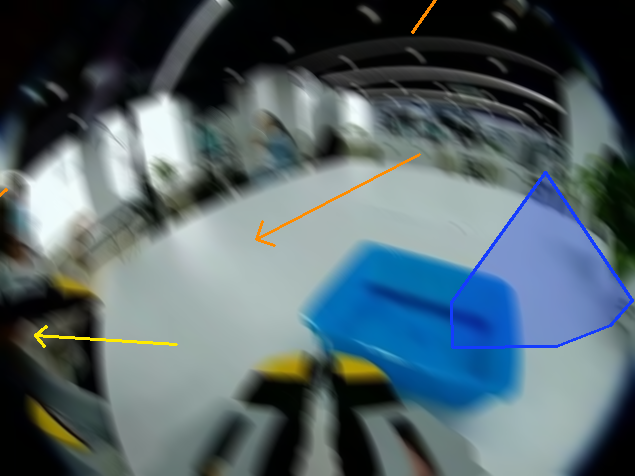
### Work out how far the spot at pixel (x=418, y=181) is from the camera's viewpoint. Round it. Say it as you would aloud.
Sixty-two centimetres.

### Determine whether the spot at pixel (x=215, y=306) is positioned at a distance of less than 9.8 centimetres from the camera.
Nope.

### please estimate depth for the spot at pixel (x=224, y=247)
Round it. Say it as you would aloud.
Thirty-six centimetres.

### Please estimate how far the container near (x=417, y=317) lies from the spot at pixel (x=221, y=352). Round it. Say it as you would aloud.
Twenty-one centimetres.

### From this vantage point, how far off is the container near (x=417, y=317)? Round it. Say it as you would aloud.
Twenty centimetres.

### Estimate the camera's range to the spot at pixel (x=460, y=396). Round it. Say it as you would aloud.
Ten centimetres.

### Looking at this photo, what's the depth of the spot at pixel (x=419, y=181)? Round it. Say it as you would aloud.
Sixty-three centimetres.

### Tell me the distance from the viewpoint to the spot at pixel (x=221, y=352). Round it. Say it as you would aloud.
Eighteen centimetres.

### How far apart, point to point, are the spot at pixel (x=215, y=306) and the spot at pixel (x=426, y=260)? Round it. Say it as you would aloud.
Twenty-five centimetres.

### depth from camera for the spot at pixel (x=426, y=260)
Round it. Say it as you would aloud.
Nineteen centimetres.

